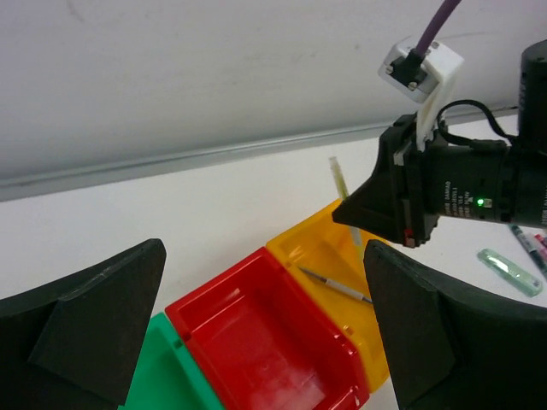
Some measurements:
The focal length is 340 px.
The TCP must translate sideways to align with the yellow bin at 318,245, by 6 cm right.
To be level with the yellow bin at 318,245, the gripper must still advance 17 cm.
